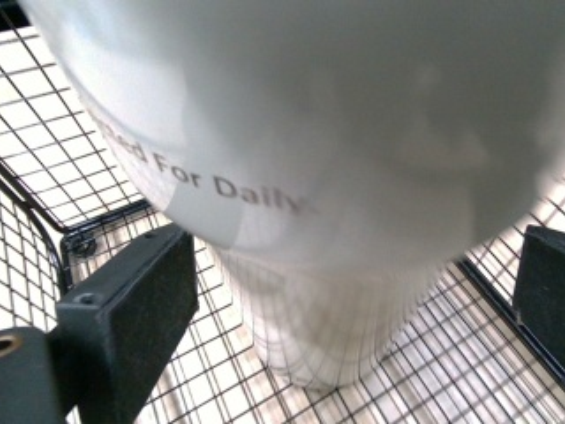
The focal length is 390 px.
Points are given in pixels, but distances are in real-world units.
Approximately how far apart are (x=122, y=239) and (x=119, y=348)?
193 millimetres

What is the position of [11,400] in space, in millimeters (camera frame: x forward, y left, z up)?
(50, 33, -23)

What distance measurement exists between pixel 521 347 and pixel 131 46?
225 millimetres

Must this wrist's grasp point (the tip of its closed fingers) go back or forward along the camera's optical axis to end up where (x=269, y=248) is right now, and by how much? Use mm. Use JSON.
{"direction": "back", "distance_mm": 56}

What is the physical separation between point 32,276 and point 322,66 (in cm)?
25.1

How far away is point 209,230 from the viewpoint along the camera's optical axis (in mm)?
58

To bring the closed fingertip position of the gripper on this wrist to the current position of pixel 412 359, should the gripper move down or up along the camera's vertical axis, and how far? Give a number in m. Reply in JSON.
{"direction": "down", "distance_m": 0.069}

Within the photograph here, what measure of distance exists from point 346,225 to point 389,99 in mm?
18

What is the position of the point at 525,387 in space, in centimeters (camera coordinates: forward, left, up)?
(17.9, -12.0, -8.7)

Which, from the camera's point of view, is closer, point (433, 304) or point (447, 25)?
point (447, 25)

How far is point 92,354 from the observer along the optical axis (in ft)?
0.207

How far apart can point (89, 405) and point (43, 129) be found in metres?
0.303

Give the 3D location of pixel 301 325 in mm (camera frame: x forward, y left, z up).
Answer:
(101, -5, -30)

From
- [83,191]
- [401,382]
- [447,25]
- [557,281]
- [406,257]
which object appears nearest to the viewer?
[447,25]

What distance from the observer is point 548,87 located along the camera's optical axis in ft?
0.112

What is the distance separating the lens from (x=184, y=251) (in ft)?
0.290

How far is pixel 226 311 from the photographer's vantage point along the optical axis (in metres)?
0.213

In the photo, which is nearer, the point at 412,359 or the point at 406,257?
the point at 406,257

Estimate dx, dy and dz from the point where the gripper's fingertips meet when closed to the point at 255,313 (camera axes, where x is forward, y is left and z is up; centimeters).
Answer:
(0.3, 2.7, -2.4)

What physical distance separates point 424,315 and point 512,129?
187mm

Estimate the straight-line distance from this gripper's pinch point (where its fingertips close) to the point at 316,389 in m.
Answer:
0.107

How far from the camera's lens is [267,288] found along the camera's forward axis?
86 mm

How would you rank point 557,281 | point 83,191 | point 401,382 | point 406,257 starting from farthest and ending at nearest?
point 83,191
point 401,382
point 557,281
point 406,257

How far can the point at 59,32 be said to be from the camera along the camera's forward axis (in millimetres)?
42

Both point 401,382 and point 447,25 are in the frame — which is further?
point 401,382

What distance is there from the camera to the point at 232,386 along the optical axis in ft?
0.619

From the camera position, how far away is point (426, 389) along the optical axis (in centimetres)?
18.2
